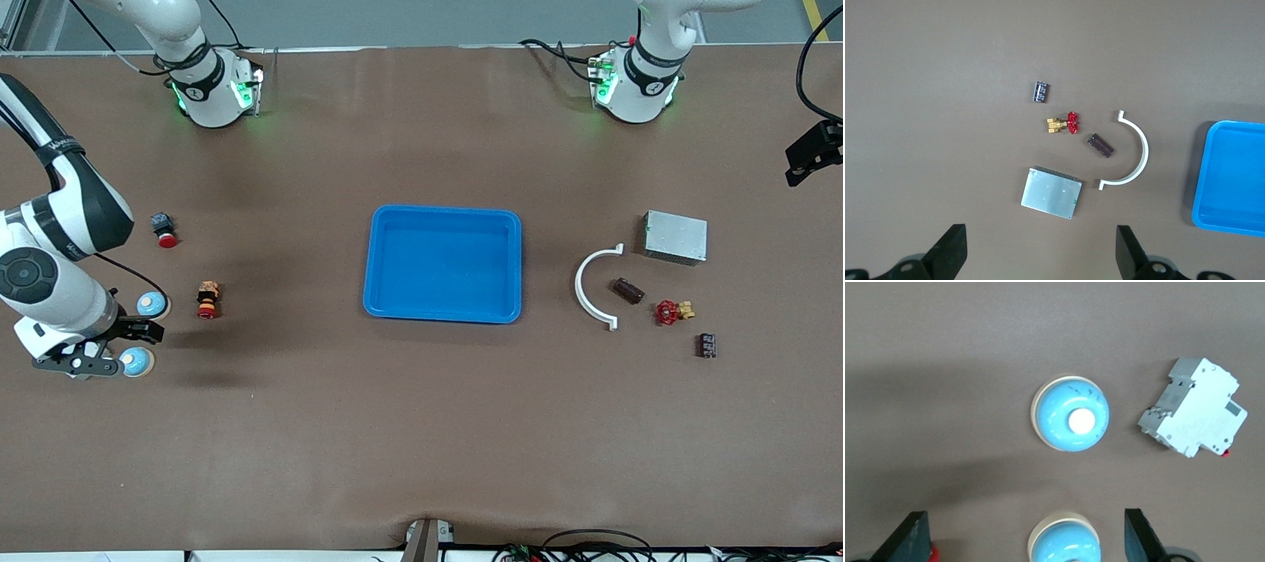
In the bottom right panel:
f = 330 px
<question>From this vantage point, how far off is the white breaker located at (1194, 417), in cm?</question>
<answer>27.6 cm</answer>
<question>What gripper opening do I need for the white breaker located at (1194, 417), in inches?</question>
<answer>2.7 in</answer>
